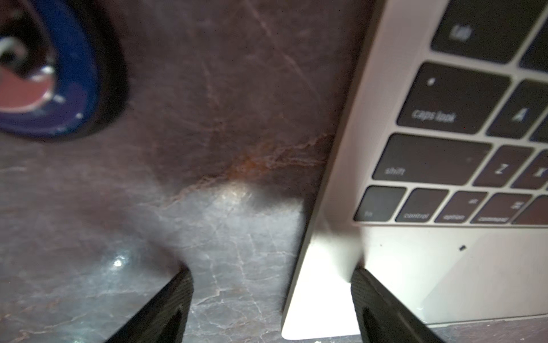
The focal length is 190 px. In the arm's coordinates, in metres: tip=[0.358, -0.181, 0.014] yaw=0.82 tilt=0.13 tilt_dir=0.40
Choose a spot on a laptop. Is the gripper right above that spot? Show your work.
Laptop: pixel (431, 210)
Going straight down, the gripper lands at: (271, 268)
Gap right in the image ≈ 0.065 m
Gap up in the image ≈ 0.039 m
Image right, in the arm's axes = (cos(yaw), sin(yaw)) = (cos(0.82), sin(0.82)) = (0.682, 0.731)
Image up, in the arm's axes = (-sin(yaw), cos(yaw)) = (-0.731, 0.682)
Move = gap right × image right + gap up × image up = 0.065 × (0.682, 0.731) + 0.039 × (-0.731, 0.682) = (0.016, 0.074) m
Goal = tip + move = (0.358, -0.181) + (0.016, 0.074) = (0.374, -0.107) m
Distance to move = √(0.016² + 0.074²) = 0.076 m
Lined up (within 0.02 m)? 0.076 ≥ 0.02, so no
